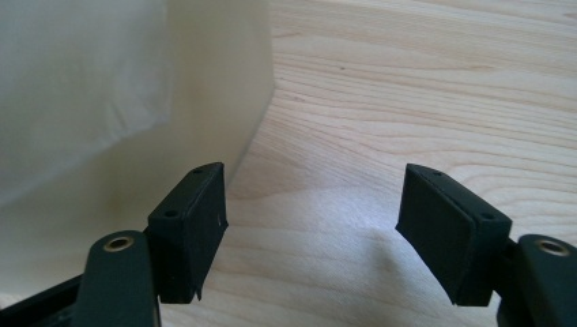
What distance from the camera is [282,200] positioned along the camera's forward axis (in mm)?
131

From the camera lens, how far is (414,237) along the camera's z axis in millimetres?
92

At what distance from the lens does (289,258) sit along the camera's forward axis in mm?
118

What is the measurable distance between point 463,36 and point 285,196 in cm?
15.0

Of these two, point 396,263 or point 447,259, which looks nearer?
point 447,259

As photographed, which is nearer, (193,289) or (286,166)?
(193,289)

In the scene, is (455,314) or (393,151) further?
(393,151)

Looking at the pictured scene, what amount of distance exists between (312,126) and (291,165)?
0.03 m

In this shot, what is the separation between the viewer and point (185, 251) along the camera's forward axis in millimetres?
66

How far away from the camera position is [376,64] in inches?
6.74

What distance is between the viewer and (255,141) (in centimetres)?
14.8

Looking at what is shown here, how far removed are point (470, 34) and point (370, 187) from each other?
126 millimetres

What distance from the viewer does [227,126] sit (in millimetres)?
146

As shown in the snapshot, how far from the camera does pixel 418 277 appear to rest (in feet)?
0.36

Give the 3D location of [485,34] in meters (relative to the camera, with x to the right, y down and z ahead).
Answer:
(0.120, -0.078, 0.179)

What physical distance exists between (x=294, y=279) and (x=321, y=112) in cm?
8.4

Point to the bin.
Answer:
(135, 102)

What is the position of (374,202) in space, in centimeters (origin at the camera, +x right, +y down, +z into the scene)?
(3.7, 1.7, 12.7)
